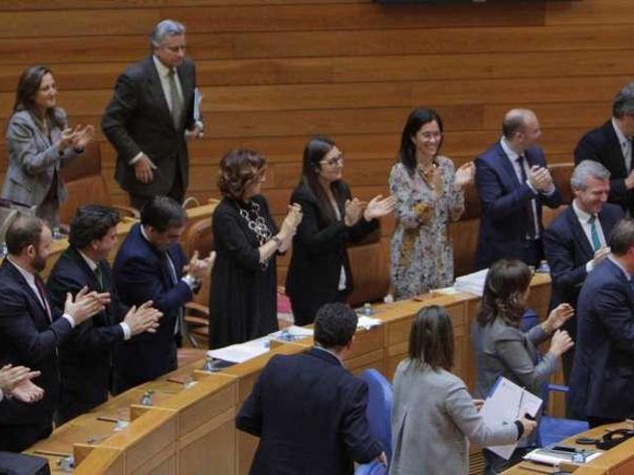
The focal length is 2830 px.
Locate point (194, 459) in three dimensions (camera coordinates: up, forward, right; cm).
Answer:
(-79, 1008, -44)

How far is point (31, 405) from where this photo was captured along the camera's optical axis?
31.9ft

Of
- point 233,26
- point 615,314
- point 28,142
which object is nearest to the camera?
point 615,314

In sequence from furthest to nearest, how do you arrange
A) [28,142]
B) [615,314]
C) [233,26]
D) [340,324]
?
[233,26], [28,142], [615,314], [340,324]

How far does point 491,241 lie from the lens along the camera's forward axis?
13401 mm

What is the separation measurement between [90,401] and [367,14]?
22.4 ft

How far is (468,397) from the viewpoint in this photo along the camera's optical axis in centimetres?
928

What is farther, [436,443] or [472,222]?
[472,222]

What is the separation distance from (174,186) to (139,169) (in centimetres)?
53

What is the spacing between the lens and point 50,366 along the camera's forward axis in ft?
32.9

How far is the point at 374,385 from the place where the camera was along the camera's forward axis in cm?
995

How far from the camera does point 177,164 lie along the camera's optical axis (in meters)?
14.6

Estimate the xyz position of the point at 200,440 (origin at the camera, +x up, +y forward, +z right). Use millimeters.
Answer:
(-728, 10133, -417)

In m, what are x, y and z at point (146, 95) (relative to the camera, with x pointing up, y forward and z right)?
(0.71, 14.20, -0.85)

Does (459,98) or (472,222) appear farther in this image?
(459,98)

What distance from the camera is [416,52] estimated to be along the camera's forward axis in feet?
56.4

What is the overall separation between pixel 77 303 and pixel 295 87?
7249 millimetres

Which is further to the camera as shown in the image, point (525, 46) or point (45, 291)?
point (525, 46)

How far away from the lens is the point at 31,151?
13425mm

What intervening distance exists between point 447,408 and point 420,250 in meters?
3.84

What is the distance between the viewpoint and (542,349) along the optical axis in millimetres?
13486

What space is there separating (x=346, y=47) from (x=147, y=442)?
314 inches

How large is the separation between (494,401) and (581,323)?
3.84ft
